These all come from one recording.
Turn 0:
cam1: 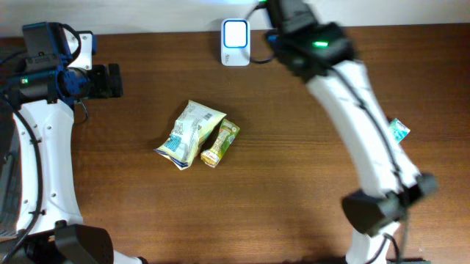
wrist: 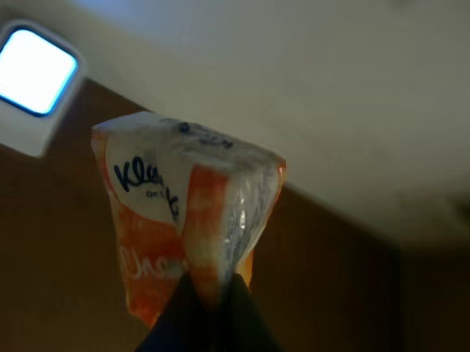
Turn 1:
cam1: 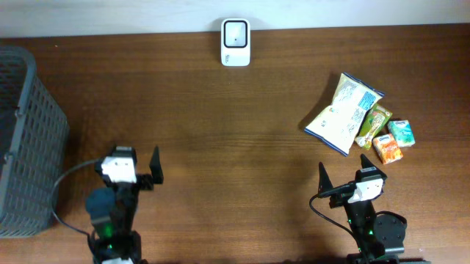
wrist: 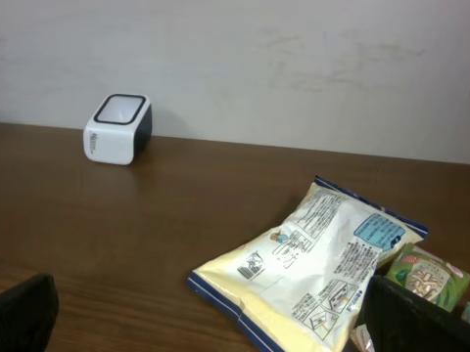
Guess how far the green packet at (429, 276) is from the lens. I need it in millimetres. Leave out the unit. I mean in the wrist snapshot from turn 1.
267
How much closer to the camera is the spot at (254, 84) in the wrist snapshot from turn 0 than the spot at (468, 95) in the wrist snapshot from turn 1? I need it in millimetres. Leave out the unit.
139
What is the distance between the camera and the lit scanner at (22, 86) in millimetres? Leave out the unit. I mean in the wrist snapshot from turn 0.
326
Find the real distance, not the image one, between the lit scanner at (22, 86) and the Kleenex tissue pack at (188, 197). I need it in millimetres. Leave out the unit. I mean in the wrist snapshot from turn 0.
342
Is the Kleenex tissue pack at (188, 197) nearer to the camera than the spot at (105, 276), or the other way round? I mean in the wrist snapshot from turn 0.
Kleenex tissue pack at (188, 197)
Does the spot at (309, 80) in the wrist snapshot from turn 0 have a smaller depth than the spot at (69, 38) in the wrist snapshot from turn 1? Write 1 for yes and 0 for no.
1
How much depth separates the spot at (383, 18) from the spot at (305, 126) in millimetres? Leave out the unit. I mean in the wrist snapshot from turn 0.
162
